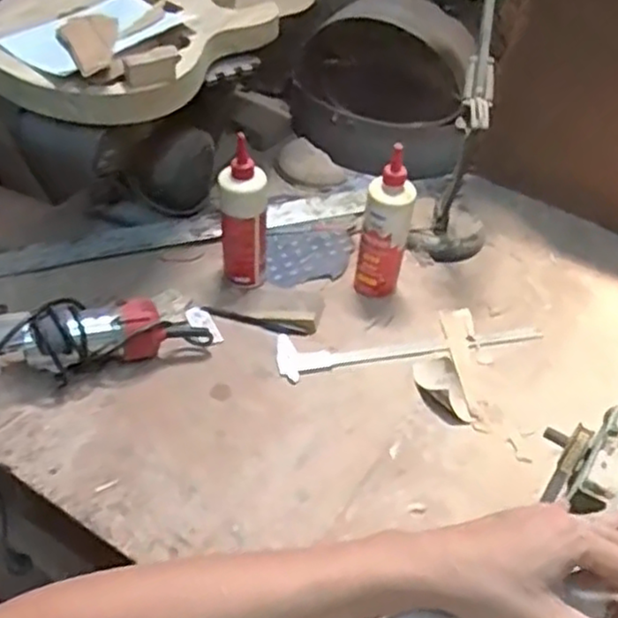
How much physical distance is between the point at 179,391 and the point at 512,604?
0.586 m

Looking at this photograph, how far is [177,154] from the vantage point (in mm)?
1095

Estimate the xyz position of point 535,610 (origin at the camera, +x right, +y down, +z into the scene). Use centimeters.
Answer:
(13.1, 17.5, 40.6)

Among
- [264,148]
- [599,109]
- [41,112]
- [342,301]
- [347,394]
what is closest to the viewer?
[41,112]

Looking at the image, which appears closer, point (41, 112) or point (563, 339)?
point (41, 112)

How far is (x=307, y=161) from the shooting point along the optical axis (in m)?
1.264

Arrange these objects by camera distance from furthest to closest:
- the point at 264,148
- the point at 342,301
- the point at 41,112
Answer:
the point at 264,148 → the point at 342,301 → the point at 41,112

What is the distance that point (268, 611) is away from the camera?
1.276ft

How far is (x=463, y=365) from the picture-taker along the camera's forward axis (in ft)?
3.211

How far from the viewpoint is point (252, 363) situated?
3.134ft

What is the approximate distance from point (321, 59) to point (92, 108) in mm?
617

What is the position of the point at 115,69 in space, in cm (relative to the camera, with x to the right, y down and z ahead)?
(-22.4, -27.7, 82.0)

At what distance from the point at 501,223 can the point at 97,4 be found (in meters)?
0.696

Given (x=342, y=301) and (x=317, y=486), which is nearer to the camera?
(x=317, y=486)

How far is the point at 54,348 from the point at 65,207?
13.52 inches

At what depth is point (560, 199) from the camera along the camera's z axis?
129.7cm

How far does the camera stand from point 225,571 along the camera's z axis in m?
0.395

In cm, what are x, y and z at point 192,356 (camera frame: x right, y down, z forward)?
(-15.8, 6.4, 94.8)

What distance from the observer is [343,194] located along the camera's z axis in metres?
1.235

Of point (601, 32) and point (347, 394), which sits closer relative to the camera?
point (347, 394)

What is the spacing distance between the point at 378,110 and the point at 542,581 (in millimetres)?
1142

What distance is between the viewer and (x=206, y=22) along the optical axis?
92.5 centimetres

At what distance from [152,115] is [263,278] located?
30.2 cm
